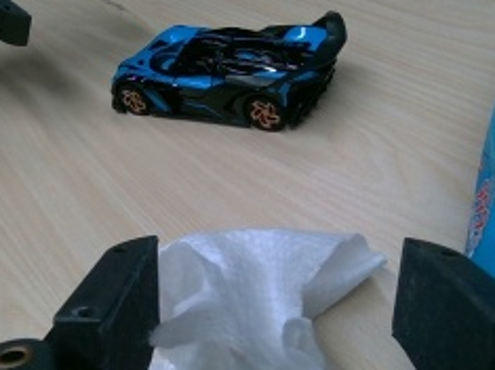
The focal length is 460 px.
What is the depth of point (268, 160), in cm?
23.2
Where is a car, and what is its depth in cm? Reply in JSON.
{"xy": [239, 76], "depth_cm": 24.1}
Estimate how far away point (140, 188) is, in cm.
24.0
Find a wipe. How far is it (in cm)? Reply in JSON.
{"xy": [251, 282], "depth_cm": 13.6}
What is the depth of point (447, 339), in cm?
8.2
